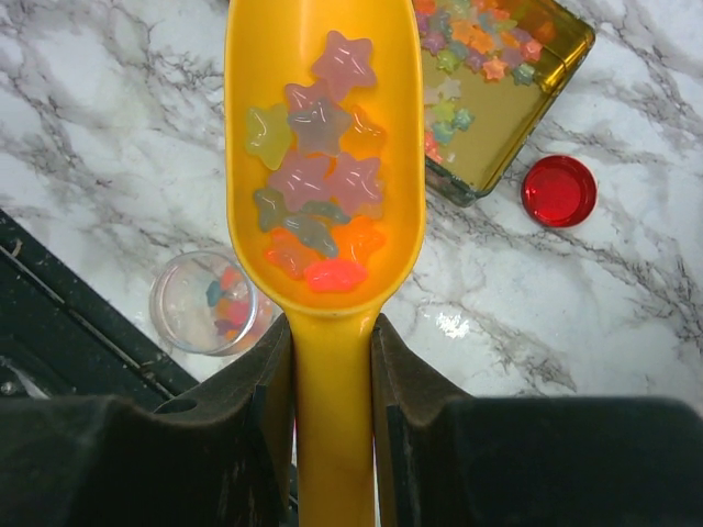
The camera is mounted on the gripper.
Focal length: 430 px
The point at [603, 338] — depth? Give it in meters. Return JSON.
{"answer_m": 0.381}

distance from camera to the point at [125, 155]? Give it in meters. Return JSON.
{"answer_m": 0.386}

More than 0.6 m between the camera and the point at [540, 281]? Return JSON.
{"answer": false}

Could you tell me how far apart the point at [603, 338] and the point at [540, 281] really are? Give it in meters. Return JSON.
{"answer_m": 0.075}

How far from the camera would you say the point at [612, 135] is? Give it in meters. Return JSON.
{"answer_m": 0.395}

Which sits further from the lens, the point at [282, 324] or the point at [661, 203]? Return JSON.
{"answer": "point at [661, 203]"}

Distance of the point at [640, 305] from camera < 0.6 m? Return JSON.
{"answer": true}

